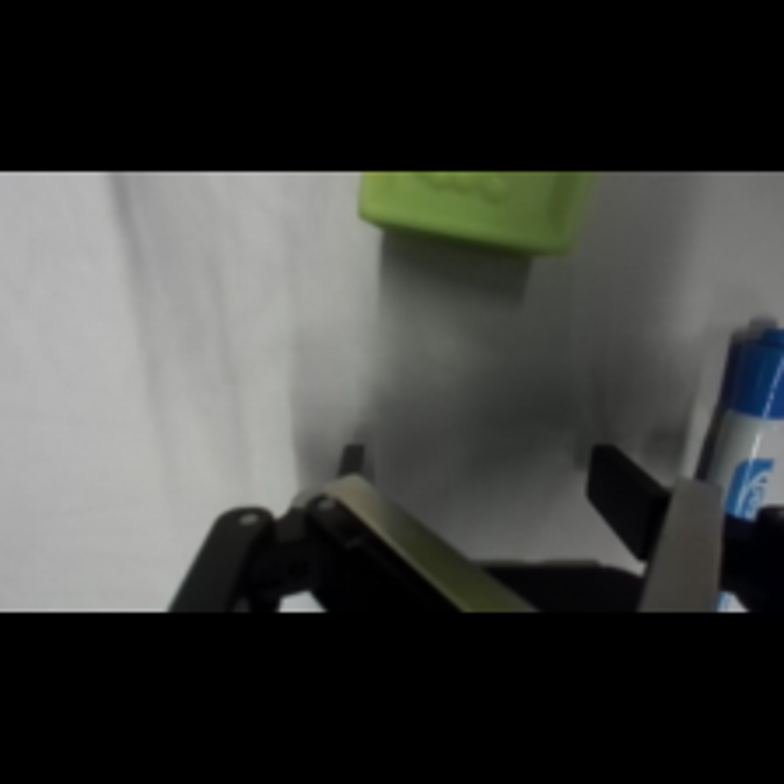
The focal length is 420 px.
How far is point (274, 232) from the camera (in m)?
0.157
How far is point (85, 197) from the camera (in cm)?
16.0
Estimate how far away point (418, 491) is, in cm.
18.0
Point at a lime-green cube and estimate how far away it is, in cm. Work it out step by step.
Pixel: (530, 215)
Edge pixels: (362, 213), (579, 213)
Size in pixels = 579 - 362 = 217 px
True size ≈ 5.2 cm
Depth = focal length × true size / size in pixels = 420 × 5.2 / 217 = 10.1 cm
